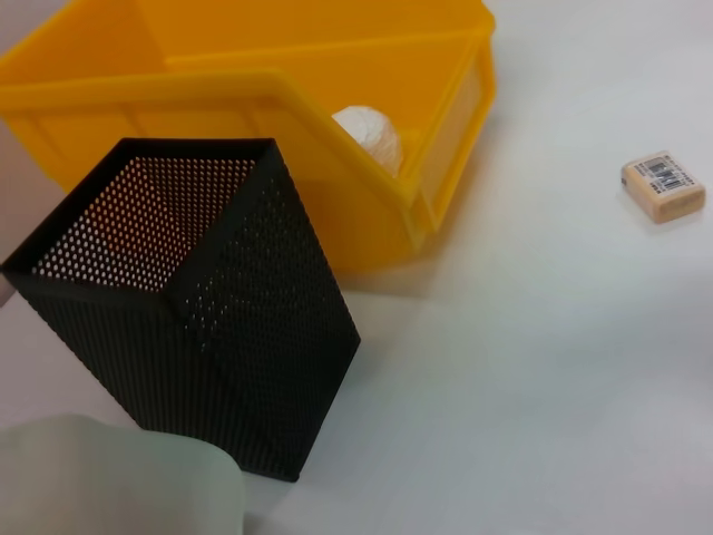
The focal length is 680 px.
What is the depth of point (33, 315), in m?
0.389
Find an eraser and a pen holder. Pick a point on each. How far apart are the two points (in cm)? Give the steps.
Eraser: pixel (663, 187), depth ≈ 29.6 cm
Pen holder: pixel (189, 334), depth ≈ 20.2 cm
Gap across the image ≈ 19.1 cm
Depth gap = 29.6 - 20.2 = 9.4 cm
Distance = √(gap across the image² + depth gap²) = √(19.1² + 9.4²) = 21.3 cm
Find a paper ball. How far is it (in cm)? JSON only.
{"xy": [368, 134], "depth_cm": 33.6}
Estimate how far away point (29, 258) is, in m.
0.229
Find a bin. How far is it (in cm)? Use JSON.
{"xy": [279, 100], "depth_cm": 25.1}
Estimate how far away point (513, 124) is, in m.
0.384
